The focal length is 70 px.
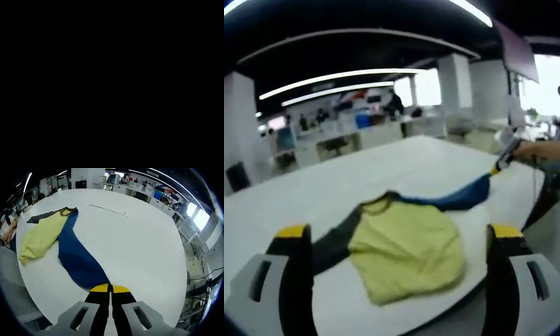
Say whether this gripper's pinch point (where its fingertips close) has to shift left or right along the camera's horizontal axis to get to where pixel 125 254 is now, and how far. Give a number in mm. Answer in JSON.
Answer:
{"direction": "right", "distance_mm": 40}

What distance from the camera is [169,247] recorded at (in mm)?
294

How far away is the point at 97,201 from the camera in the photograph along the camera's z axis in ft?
1.55

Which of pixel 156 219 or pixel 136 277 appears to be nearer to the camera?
pixel 136 277

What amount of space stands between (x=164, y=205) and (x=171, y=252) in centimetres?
202.4

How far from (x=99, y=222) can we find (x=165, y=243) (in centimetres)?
35.0

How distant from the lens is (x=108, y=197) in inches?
22.17

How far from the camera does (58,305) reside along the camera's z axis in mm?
124

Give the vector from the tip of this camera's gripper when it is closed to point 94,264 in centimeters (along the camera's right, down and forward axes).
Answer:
(-4.5, -2.9, 3.2)

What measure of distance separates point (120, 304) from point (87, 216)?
386 mm

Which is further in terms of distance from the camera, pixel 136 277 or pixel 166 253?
pixel 166 253

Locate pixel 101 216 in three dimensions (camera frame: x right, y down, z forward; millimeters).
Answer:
(-47, -186, 348)

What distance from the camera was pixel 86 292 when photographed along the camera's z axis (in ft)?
0.53

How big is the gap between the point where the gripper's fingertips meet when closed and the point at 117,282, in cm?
6.6

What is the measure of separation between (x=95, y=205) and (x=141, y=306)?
53.5 cm

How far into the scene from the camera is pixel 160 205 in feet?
4.54

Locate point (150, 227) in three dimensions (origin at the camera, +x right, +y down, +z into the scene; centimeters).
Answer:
(23.4, -14.5, 36.1)

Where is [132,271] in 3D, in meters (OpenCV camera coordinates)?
(0.068, 0.058, 0.209)

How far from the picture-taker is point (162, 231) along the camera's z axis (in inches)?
14.26

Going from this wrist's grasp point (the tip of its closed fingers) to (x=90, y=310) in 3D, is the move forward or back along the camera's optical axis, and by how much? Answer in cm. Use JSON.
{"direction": "back", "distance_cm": 7.5}

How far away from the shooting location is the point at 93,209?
1.275 ft

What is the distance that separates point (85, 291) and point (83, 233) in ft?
0.68

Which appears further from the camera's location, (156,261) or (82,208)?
(82,208)

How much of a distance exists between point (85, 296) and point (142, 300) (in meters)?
0.16

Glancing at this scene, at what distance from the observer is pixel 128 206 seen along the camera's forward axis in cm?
47.5

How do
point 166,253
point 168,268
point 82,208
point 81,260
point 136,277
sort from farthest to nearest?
point 82,208 > point 166,253 > point 168,268 > point 136,277 > point 81,260

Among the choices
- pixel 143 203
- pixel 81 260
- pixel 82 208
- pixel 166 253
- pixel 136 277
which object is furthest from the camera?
pixel 143 203
